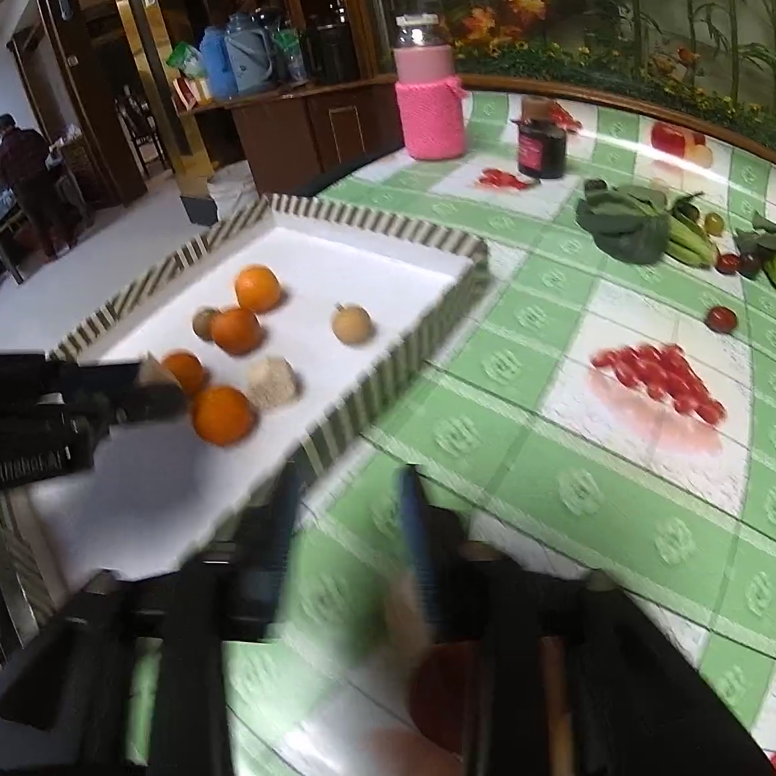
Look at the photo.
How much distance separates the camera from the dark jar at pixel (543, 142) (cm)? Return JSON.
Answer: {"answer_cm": 35}
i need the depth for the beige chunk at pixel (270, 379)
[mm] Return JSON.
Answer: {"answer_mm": 213}
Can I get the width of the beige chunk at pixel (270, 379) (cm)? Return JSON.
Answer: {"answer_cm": 3}
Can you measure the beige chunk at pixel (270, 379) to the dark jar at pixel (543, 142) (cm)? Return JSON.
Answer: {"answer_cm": 37}
